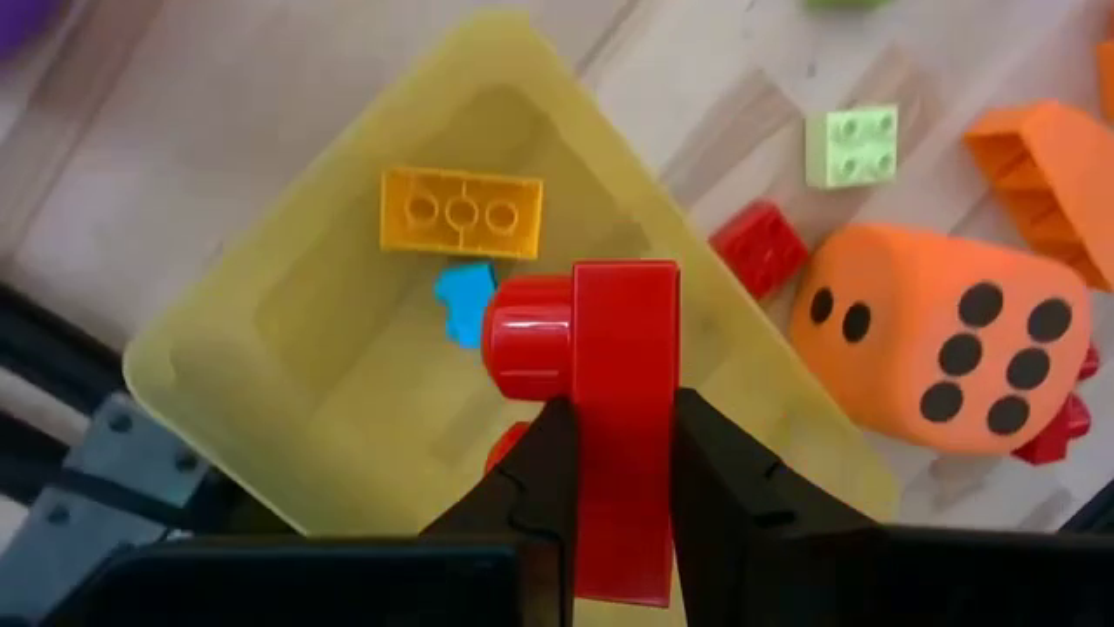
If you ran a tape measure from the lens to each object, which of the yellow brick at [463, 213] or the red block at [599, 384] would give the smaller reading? The red block
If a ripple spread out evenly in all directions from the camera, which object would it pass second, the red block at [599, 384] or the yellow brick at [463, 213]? The yellow brick
